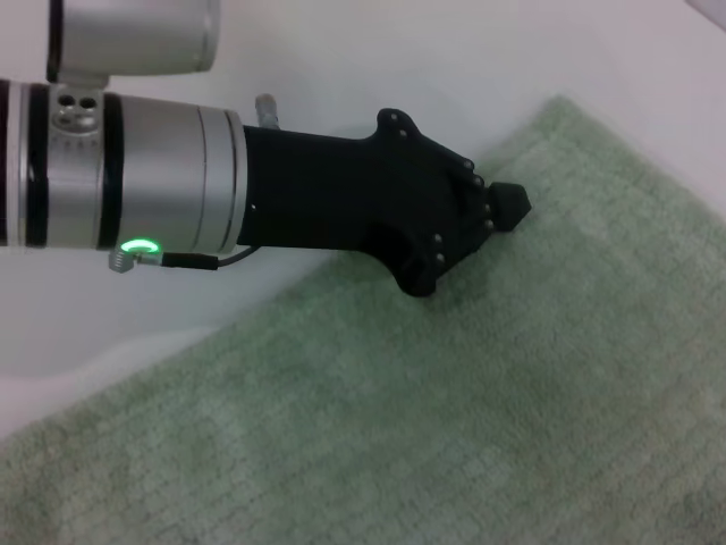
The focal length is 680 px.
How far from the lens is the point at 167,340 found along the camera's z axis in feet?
1.084

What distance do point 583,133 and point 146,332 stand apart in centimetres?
24.8

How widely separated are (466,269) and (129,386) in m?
0.168

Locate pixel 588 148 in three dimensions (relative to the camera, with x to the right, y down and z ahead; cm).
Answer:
(11.5, -6.7, 36.6)

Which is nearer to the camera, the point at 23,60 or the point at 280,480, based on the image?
the point at 280,480

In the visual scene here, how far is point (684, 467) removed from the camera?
0.288 m

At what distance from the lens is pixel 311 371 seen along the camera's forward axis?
31.8 centimetres

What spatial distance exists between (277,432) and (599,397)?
0.143 meters

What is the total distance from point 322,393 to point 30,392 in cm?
13.7

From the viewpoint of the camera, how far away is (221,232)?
0.262 meters

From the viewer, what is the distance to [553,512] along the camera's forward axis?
0.927ft

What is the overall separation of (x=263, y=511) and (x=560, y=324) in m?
0.157

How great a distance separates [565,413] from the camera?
11.85 inches

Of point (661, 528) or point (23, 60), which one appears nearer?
point (661, 528)

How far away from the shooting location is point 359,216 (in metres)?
0.280

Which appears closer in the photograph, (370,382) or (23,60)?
(370,382)

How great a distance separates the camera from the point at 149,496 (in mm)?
296

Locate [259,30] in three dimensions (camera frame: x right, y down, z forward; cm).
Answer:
(-6.9, -15.0, 42.6)

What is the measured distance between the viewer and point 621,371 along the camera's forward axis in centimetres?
30.8

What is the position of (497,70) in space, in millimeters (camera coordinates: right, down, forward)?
(73, -117, 397)

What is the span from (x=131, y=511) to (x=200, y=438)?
4.0 cm
